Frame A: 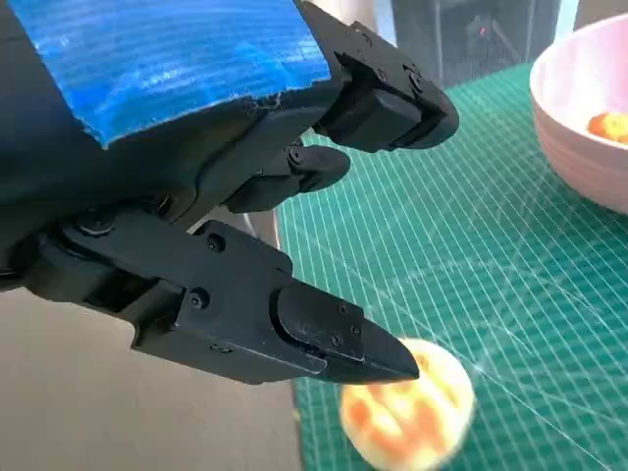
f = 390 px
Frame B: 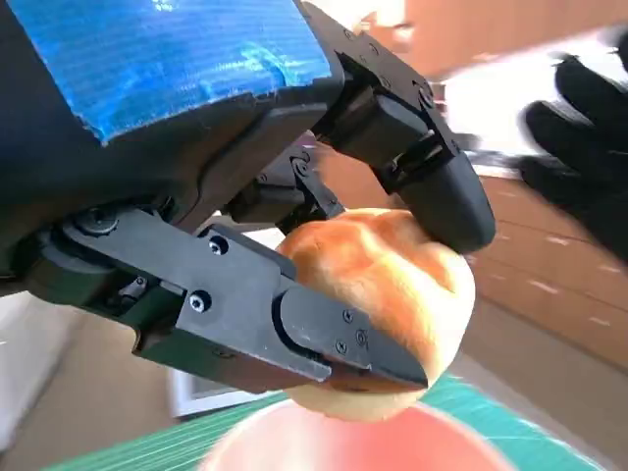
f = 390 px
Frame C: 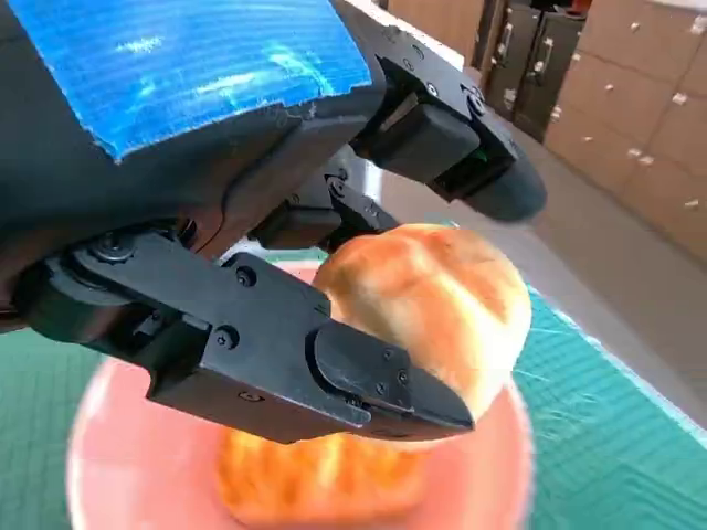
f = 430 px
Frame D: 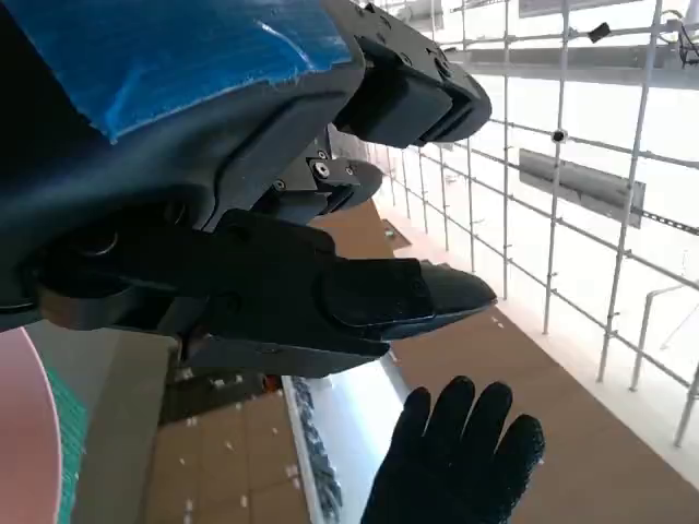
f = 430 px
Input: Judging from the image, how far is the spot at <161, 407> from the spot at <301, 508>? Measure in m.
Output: 1.238
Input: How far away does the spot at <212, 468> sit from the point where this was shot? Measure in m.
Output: 2.230
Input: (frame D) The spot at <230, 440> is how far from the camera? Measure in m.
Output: 2.408
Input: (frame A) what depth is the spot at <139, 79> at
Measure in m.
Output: 0.055
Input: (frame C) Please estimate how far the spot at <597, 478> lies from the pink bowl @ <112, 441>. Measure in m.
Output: 0.276
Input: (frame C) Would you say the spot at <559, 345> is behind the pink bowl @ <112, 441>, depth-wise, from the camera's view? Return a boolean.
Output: true
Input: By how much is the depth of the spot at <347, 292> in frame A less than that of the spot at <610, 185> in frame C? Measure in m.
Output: 1.738
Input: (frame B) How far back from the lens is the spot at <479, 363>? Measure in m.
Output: 1.726
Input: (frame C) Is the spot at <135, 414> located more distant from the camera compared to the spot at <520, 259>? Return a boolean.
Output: false
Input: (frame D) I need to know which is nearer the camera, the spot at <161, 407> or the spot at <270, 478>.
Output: spot at <270, 478>
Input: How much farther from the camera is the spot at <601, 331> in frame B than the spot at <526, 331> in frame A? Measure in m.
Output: 1.503
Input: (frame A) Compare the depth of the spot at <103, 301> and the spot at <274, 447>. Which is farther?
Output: spot at <274, 447>
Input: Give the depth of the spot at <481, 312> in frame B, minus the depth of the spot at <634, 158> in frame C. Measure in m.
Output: 0.365
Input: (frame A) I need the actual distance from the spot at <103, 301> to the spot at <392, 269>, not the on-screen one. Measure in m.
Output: 0.271
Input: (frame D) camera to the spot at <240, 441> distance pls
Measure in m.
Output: 2.394
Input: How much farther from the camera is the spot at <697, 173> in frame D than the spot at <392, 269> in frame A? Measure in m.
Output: 1.975
